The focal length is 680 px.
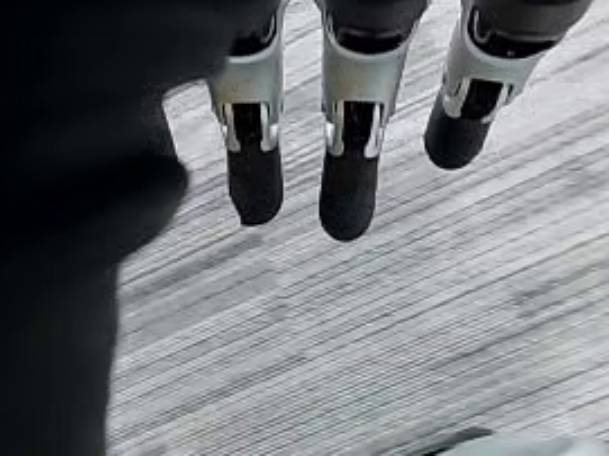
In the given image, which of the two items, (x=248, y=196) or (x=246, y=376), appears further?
(x=246, y=376)

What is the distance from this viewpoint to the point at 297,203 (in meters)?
0.551

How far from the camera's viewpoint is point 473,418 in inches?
19.07

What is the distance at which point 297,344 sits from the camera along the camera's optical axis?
0.526 meters

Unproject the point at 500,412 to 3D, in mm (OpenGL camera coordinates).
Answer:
(141, -133, -482)

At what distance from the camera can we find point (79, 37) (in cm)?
4.6

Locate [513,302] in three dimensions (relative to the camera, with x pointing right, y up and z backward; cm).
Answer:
(15.4, -5.5, -49.6)

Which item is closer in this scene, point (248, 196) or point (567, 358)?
point (248, 196)

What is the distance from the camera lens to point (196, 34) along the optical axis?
0.054 metres

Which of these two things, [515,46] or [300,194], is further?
[300,194]

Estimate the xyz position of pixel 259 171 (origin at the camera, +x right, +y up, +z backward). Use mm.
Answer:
(-10, 12, -150)

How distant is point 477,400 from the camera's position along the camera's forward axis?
1.596 feet

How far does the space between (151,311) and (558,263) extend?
12.77 inches

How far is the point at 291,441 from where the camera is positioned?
511 mm

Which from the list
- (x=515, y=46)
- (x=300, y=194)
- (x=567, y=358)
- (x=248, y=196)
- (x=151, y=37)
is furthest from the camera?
(x=300, y=194)

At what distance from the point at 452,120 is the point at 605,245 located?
379 mm

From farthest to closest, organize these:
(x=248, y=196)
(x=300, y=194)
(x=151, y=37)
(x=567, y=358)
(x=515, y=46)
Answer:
1. (x=300, y=194)
2. (x=567, y=358)
3. (x=248, y=196)
4. (x=515, y=46)
5. (x=151, y=37)

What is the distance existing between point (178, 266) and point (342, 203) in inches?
15.80

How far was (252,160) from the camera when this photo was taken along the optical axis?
14.6 cm

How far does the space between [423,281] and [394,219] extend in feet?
0.179

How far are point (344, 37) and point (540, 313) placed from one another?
0.410 meters

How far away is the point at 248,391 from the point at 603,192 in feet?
1.012

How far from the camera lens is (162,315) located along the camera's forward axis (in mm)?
556
